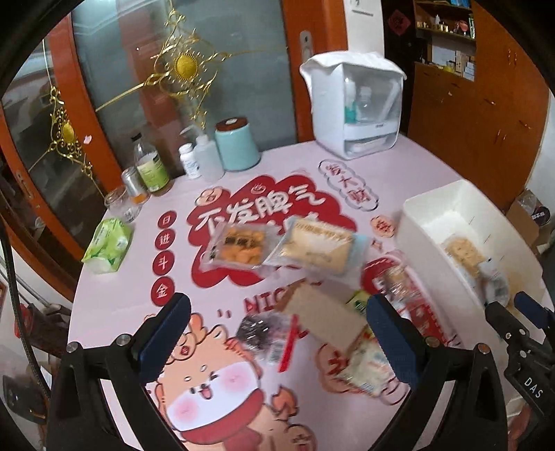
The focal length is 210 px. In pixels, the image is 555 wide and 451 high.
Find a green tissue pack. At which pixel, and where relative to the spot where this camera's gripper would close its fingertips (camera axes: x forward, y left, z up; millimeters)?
(107,242), offset (274, 412, 17)

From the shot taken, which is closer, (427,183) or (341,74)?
(341,74)

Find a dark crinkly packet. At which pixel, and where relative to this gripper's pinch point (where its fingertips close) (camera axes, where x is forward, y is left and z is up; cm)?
(258, 330), offset (14.9, 2.5, -9.8)

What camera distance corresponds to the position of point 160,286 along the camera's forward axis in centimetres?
36.0

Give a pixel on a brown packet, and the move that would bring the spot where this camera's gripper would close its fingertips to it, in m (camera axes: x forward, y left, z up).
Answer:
(322,318), offset (0.143, -0.064, -0.080)

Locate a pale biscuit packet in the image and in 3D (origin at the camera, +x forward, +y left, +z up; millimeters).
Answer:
(318, 246), at (340, -70, -17)

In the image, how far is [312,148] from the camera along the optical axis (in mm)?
633

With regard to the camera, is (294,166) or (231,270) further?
(294,166)

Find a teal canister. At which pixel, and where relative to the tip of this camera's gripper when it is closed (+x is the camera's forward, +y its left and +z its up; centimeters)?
(238, 145), offset (39.6, 10.0, 27.3)

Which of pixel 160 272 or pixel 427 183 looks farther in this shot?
pixel 427 183

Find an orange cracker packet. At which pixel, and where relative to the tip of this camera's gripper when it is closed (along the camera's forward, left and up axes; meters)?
(239, 246), offset (0.219, 0.060, 0.017)

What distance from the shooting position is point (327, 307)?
0.277 m

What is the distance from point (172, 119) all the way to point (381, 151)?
66.2 cm

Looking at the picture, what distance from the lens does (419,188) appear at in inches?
18.04

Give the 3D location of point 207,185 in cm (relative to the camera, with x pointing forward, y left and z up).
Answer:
(56.4, 19.1, 13.9)

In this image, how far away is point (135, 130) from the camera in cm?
49.3

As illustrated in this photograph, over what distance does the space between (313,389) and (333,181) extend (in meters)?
0.448

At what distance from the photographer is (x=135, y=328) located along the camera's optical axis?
11.88 inches

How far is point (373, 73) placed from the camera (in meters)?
0.403

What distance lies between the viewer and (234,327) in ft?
0.981

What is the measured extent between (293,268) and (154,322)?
293 mm

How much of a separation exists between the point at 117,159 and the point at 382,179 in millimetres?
804

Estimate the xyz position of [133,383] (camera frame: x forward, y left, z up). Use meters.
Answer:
(0.044, 0.046, -0.047)
